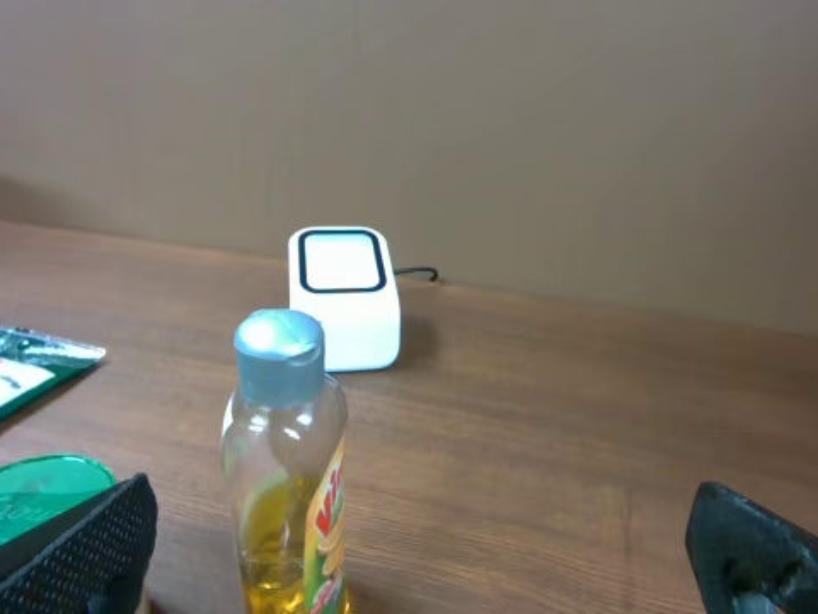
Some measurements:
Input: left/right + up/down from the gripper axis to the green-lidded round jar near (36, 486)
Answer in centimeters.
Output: Left 15.8cm; down 8.9cm
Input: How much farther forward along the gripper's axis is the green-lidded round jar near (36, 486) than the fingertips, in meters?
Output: Approximately 0.100m
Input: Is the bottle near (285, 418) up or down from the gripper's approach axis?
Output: Down
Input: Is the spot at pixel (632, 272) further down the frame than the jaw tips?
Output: No
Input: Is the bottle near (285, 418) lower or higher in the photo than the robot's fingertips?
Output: Higher
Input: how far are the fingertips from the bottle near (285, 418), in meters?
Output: Approximately 0.113m
